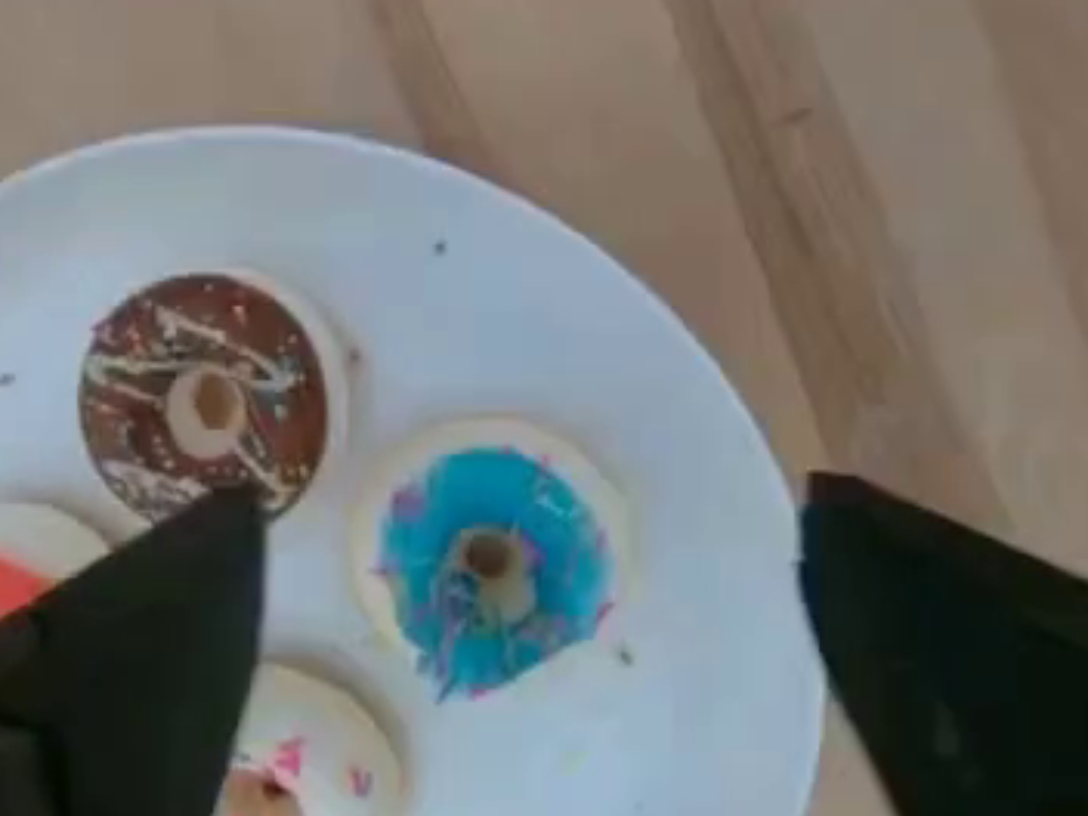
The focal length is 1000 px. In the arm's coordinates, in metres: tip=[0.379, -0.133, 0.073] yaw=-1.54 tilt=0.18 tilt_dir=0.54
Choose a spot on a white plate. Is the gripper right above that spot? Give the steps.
White plate: pixel (675, 431)
Where the gripper would land: (525, 365)
Gap right in the image ≈ 0.027 m
Gap up in the image ≈ -0.011 m
Image right, in the arm's axes = (cos(yaw), sin(yaw)) = (cos(-1.54), sin(-1.54)) = (0.031, -1.000)
Image up, in the arm's axes = (-sin(yaw), cos(yaw)) = (1.000, 0.031)
Move = gap right * image right + gap up * image up = 0.027 * (0.031, -1.000) + (-0.011) * (1.000, 0.031) = (-0.010, -0.027) m
New position = tip + move = (0.379, -0.133) + (-0.010, -0.027) = (0.369, -0.160) m
Distance to move = sqrt((-0.010)^2 + (-0.027)^2) = 0.029 m
Lined up (within 0.02 m)? 0.029 >= 0.02, so no
